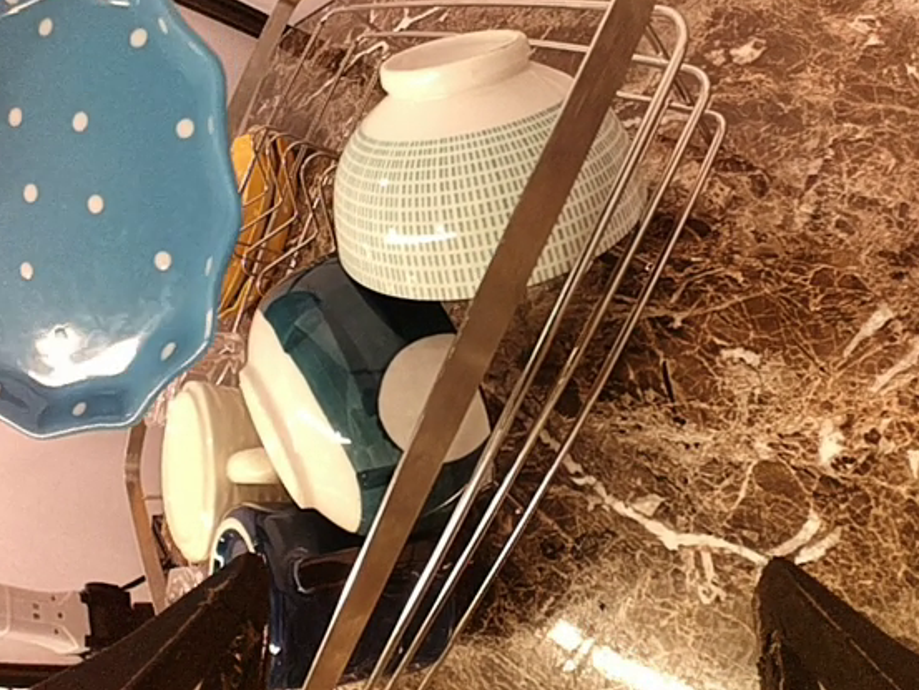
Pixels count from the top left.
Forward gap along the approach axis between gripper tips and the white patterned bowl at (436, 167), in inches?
The approach-axis offset between the TCP and the white patterned bowl at (436, 167) is 3.5 in.
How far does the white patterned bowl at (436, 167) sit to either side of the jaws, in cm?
The sideways correction needed to align the end effector with the white patterned bowl at (436, 167) is 2.1 cm left.
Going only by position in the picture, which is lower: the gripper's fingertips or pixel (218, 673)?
In the picture, pixel (218, 673) appears lower than the gripper's fingertips.
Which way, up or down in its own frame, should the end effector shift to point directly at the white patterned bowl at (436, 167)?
For pointing at the white patterned bowl at (436, 167), the required vertical shift in the tool frame is up.
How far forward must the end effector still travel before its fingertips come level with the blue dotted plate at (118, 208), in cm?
Only counting the approach direction, the blue dotted plate at (118, 208) is forward of the fingertip plane by 12.1 cm.
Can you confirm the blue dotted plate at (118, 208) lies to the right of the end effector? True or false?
false
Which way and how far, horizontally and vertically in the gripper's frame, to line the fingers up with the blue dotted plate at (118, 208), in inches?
In the gripper's own frame, pointing the fingers straight at the blue dotted plate at (118, 208) calls for a shift of 6.1 in left and 1.7 in up.
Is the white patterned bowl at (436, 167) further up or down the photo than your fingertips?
The white patterned bowl at (436, 167) is further up in the photo.
